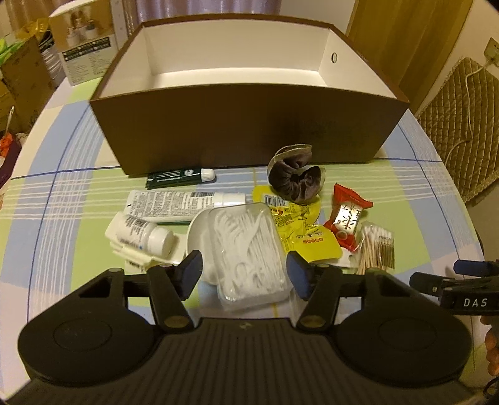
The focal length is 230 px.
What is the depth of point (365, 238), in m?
0.215
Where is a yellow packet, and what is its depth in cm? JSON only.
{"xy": [299, 231], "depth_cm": 21.5}
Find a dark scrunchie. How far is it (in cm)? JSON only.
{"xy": [295, 179], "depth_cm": 24.2}
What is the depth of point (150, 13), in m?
0.958
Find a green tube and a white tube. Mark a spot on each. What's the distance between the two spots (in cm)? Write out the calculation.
Green tube: pixel (181, 178), depth ~ 25.8 cm
White tube: pixel (184, 202), depth ~ 23.1 cm
Difference in the image plane ~ 2.9 cm
Depth difference = 25.8 - 23.1 = 2.7 cm
Total distance = sqrt(difference in the image plane**2 + depth difference**2) = sqrt(2.9**2 + 2.7**2) = 4.0 cm
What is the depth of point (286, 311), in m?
0.199
